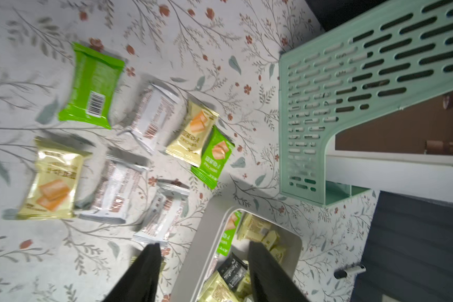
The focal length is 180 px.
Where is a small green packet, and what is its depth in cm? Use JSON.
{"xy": [98, 69], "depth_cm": 20.7}
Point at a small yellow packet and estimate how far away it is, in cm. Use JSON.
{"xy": [60, 161], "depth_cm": 18.9}
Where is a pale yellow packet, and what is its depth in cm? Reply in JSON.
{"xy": [217, 297], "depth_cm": 27.6}
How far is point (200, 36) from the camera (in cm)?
27.5
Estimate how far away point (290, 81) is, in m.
0.333
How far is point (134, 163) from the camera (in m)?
0.242
